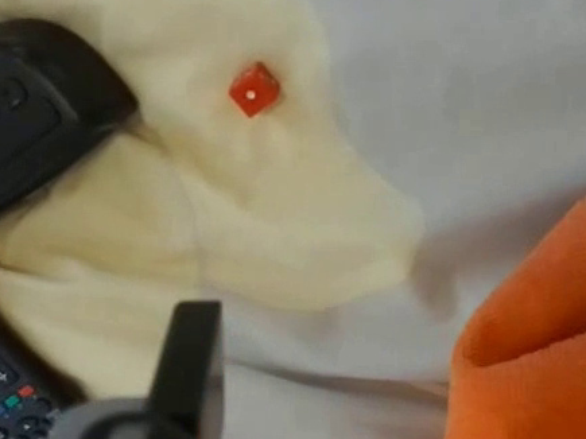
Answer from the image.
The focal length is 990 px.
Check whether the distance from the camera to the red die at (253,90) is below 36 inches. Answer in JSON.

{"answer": true}

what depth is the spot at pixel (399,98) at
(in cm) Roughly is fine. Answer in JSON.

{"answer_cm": 41}

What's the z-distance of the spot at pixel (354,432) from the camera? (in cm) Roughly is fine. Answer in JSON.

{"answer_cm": 45}

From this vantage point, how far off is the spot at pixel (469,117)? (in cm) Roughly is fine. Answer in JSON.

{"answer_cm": 41}

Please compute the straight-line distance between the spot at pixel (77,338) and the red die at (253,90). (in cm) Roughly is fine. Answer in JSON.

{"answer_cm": 14}

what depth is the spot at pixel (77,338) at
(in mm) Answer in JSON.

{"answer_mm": 457}

